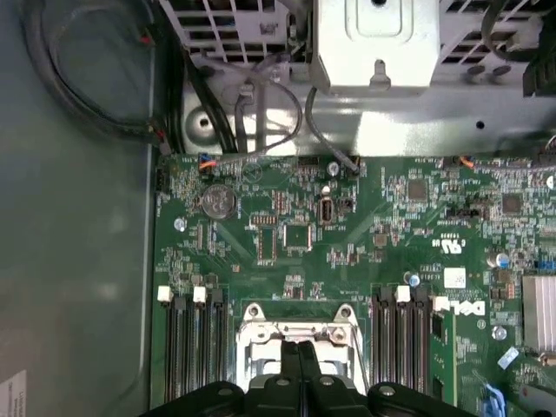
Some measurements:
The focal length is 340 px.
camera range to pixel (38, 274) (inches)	4.6
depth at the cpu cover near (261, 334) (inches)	8.0
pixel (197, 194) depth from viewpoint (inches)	8.4
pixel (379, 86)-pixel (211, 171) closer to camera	pixel (379, 86)
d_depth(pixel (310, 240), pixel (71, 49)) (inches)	3.2
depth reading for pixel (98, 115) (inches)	5.4
